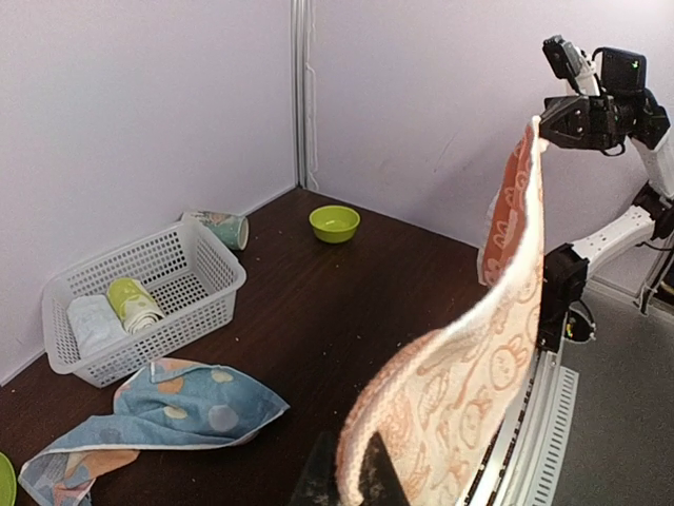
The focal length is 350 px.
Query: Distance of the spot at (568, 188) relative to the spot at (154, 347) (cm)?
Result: Approximately 86.9 centimeters
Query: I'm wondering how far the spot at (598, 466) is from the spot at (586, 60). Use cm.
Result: Approximately 54.7 centimeters
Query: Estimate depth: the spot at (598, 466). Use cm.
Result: Approximately 36.9 centimeters
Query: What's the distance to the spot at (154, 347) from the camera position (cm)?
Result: Approximately 48.6 centimeters
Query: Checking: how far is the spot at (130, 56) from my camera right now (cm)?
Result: Approximately 50.8 centimeters
